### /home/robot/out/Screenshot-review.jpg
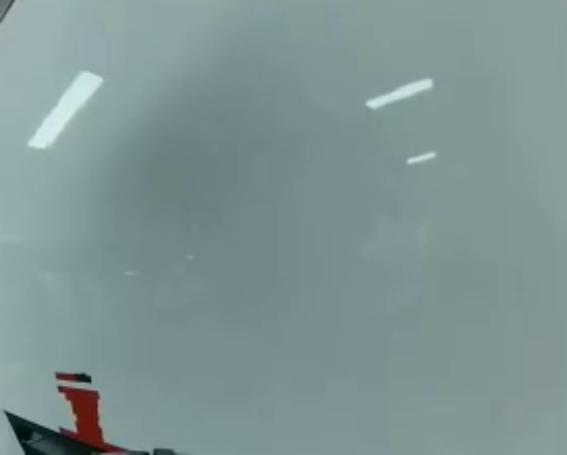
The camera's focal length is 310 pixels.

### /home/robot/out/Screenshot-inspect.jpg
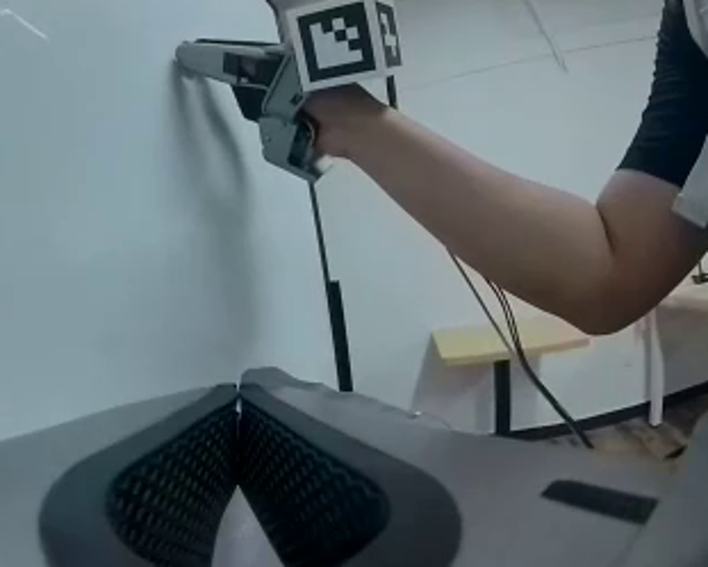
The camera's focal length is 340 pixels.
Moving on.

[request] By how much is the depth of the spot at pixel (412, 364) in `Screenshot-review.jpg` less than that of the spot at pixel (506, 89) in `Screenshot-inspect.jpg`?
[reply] 1644 mm
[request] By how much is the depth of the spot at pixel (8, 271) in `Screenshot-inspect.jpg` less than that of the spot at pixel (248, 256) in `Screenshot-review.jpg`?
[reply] 135 mm
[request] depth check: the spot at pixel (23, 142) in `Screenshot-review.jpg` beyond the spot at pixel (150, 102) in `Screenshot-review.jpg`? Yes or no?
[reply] yes
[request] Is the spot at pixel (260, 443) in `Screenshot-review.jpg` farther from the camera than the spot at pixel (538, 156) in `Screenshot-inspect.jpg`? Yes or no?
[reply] no
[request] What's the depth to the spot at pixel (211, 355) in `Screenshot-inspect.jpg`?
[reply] ~282 mm
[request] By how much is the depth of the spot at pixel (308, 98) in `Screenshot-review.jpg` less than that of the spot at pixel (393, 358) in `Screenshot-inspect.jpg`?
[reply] 1853 mm
